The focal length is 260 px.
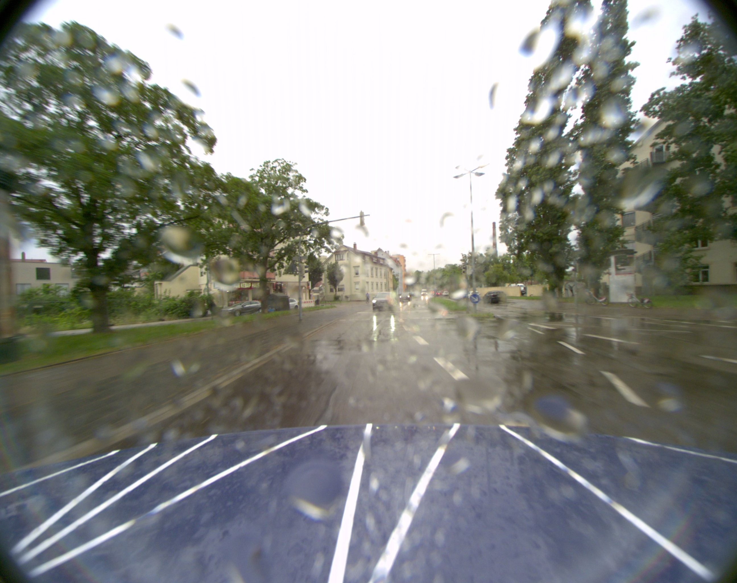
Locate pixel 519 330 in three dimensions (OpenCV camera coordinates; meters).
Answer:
(6.11, 1.48, 10.56)

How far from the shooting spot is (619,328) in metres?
19.2

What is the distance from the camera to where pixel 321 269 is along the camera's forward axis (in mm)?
57460

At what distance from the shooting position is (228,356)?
6866 mm

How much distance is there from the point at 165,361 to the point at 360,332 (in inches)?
253

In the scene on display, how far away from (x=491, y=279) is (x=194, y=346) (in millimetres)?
54263

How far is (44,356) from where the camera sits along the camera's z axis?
700 cm

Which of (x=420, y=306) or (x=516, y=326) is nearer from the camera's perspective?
(x=516, y=326)

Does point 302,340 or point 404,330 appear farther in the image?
point 404,330

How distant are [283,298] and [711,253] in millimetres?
44196

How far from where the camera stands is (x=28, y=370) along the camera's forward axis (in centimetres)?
552

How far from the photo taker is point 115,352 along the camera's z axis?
7.17 metres

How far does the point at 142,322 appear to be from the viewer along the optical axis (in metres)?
21.2

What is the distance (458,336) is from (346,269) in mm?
49531

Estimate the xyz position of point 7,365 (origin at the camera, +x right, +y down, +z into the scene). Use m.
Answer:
(-8.21, 1.60, 5.86)

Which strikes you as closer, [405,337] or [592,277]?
[405,337]

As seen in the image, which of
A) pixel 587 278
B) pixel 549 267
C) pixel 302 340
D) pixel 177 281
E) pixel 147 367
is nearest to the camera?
pixel 147 367

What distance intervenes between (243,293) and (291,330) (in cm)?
2461

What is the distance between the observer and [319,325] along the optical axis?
13271 mm

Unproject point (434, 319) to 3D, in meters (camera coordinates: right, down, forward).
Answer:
(3.88, 1.54, 15.71)

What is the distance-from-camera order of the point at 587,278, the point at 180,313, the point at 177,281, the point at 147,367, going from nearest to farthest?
the point at 147,367
the point at 180,313
the point at 587,278
the point at 177,281

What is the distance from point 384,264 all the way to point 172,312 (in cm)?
5024

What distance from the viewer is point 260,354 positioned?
7120 mm
